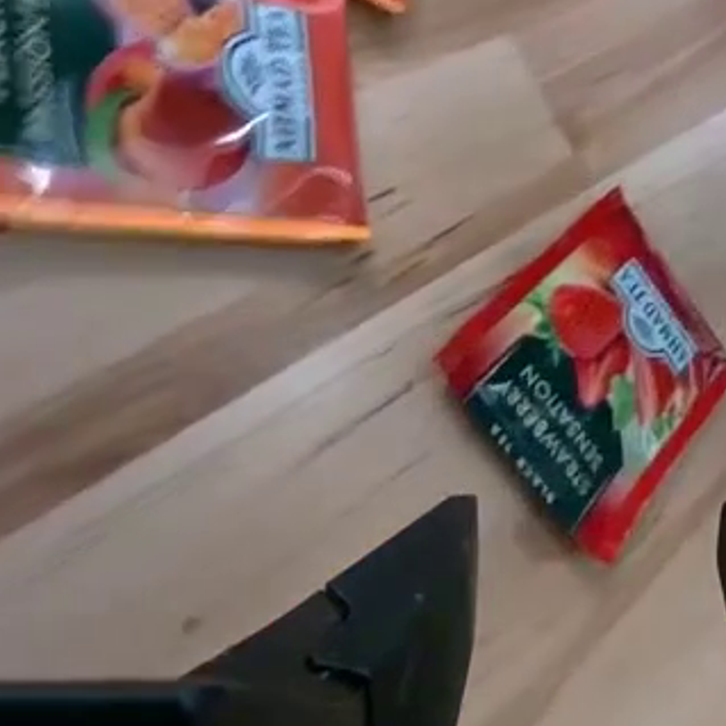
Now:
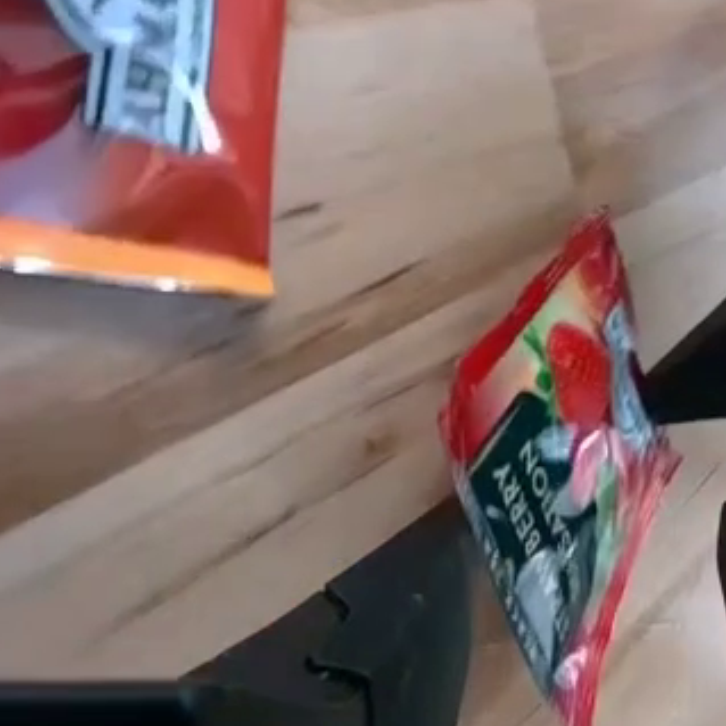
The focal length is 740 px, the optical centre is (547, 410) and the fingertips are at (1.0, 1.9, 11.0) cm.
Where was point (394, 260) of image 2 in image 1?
[451, 218]
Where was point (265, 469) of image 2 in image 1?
[388, 356]
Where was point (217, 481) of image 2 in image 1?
[358, 364]
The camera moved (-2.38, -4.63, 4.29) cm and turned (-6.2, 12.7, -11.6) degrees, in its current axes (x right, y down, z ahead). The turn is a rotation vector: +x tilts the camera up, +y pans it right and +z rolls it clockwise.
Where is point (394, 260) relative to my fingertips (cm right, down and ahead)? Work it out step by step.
Same point in image 1: (451, 218)
Lens distortion: small
Corrected for the turn = (451, 218) rotated by (6.2, -12.7, 11.6) degrees = (324, 83)
Parallax in y = 83 - 260 = -177 px
Pixels from centre = 83 - 410 = -327 px
Depth = (focal length · move down - pixels from centre · move ahead) / parallax = (740 · (-4.63) - (-327) · 4.29) / (-177) = (-3426.2 - (-1402.83)) / (-177) = -2023.37 / (-177) = 11.4 cm
Right of the camera = (x - centre x) · depth / focal length = (394 - 547) · 11.4 / 740 = -2.4 cm
Down from the camera = (y - centre y) · depth / focal length = (260 - 410) · 11.4 / 740 = -2.3 cm
Offset = (right, down, depth) - fingertips = (-2.4, -2.3, 11.4) - (1.0, 1.9, 11.0) = (-3.4, -4.2, 0.4) cm
Would closing now pinch that exact spot? no
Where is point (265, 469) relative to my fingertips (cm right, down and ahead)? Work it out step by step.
Same point in image 1: (388, 356)
Lens distortion: small
Corrected for the turn = (388, 356) rotated by (6.2, -12.7, 11.6) degrees = (226, 216)
Parallax in y = 216 - 469 = -253 px
Pixels from centre = 216 - 410 = -194 px
Depth = (focal length · move down - pixels from centre · move ahead) / parallax = (740 · (-4.63) - (-194) · 4.29) / (-253) = (-3426.2 - (-832.26)) / (-253) = -2593.94 / (-253) = 10.3 cm
Right of the camera = (x - centre x) · depth / focal length = (265 - 547) · 10.3 / 740 = -3.9 cm
Down from the camera = (y - centre y) · depth / focal length = (469 - 410) · 10.3 / 740 = 0.8 cm
Offset = (right, down, depth) - fingertips = (-3.9, 0.8, 10.3) - (1.0, 1.9, 11.0) = (-4.9, -1.1, -0.7) cm
Would closing now pinch that exact spot? maybe
